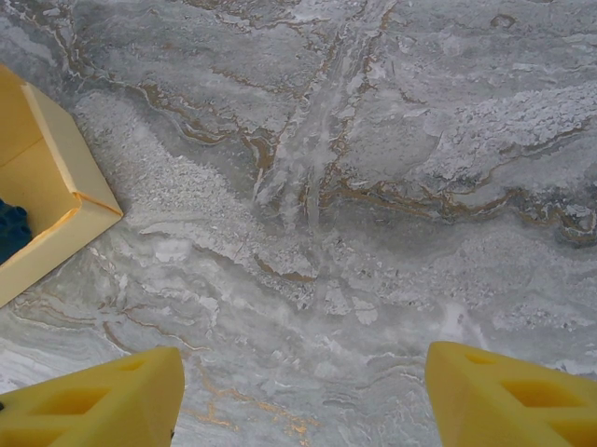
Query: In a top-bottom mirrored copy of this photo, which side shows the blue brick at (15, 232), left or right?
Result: left
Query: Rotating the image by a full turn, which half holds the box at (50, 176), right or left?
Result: left
